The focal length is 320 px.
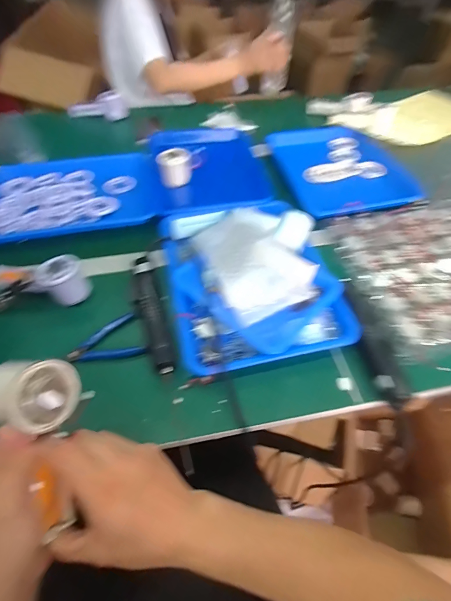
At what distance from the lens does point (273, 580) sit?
26.5 cm

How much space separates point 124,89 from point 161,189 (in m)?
0.629

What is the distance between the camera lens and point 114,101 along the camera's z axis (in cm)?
89.3

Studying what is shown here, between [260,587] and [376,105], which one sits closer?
[260,587]

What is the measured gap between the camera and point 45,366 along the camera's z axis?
258 millimetres

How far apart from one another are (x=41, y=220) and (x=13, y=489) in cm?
51.8

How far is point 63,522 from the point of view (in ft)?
0.937

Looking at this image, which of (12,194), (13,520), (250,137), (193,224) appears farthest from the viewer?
(250,137)

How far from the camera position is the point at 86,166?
74.8 centimetres

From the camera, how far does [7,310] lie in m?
0.502

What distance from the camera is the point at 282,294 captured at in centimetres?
49.1

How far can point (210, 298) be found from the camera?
49.8 centimetres

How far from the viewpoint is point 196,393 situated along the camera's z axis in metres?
0.426

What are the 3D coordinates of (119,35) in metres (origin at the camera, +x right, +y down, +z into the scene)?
(-0.321, -0.805, 0.963)

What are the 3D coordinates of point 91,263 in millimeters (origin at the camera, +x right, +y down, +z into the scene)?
(-229, -64, 544)

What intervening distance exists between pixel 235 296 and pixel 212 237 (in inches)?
4.59

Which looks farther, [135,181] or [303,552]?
[135,181]

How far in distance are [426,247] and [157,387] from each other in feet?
1.672

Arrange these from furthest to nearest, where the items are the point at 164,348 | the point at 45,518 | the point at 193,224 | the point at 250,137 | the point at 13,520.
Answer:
1. the point at 250,137
2. the point at 193,224
3. the point at 164,348
4. the point at 45,518
5. the point at 13,520

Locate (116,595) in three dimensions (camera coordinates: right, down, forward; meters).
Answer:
(-0.147, 0.398, 0.428)

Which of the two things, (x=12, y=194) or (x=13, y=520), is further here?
(x=12, y=194)

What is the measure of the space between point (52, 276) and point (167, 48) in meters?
1.001

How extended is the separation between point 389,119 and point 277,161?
359mm
